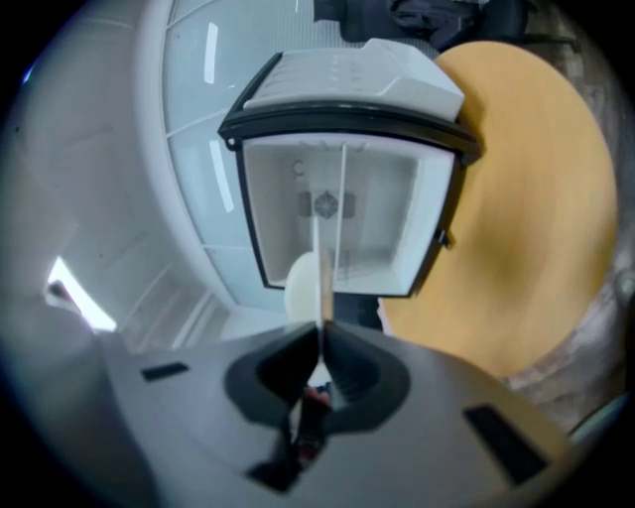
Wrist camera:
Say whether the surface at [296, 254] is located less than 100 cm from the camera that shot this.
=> Yep
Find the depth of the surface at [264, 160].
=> 30.4 cm
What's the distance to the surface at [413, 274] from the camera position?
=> 35.7 cm
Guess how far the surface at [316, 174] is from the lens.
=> 43.4 cm
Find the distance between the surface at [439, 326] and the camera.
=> 28.2 cm
